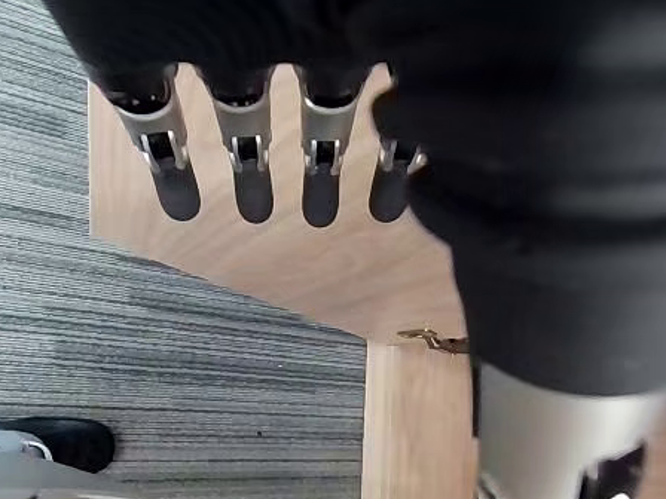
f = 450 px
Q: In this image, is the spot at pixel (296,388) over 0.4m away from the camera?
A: Yes.
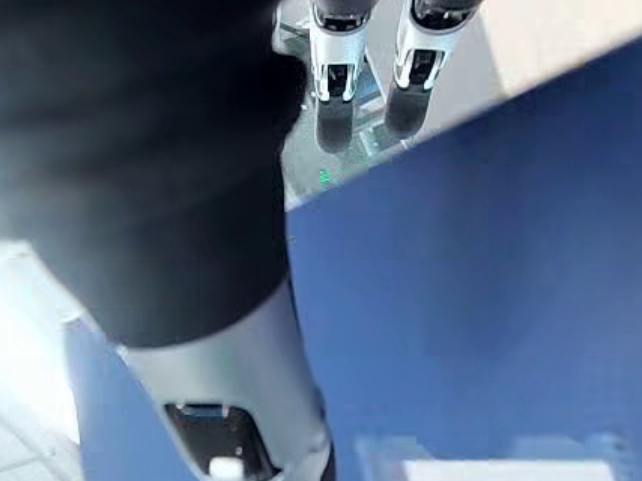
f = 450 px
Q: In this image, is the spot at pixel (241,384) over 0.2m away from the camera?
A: No.
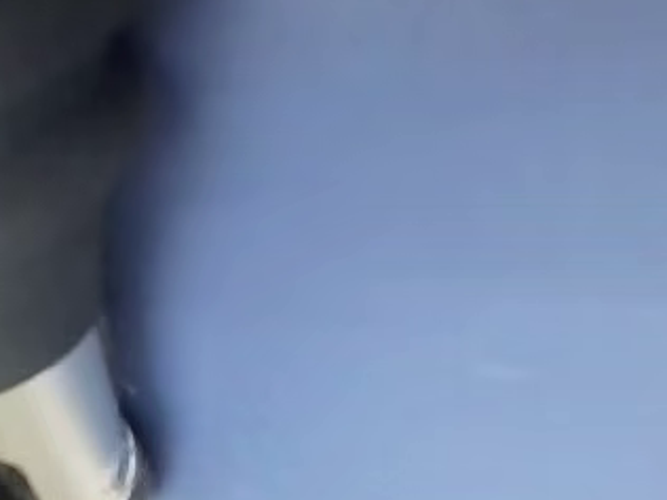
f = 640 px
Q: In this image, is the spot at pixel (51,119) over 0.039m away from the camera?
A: Yes.
